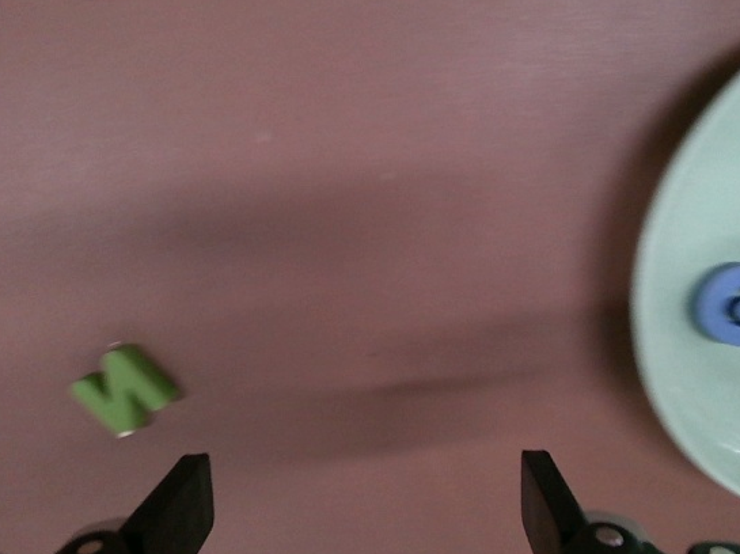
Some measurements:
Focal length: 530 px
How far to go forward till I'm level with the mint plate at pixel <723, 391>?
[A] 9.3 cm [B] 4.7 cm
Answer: B
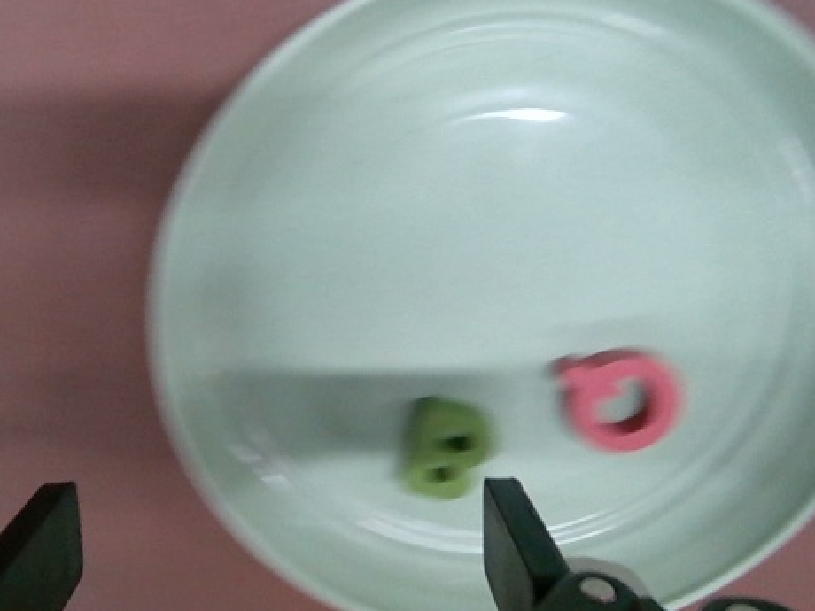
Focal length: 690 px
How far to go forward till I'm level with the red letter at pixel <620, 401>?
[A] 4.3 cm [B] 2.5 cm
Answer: A
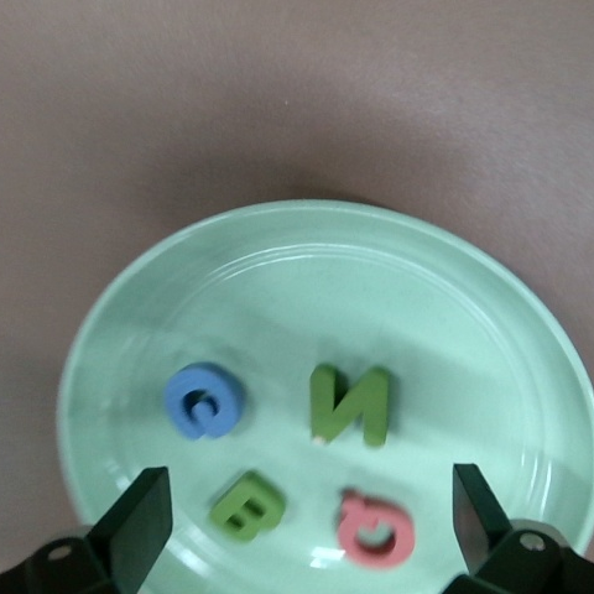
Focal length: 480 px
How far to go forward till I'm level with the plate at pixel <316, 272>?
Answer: 2.1 cm
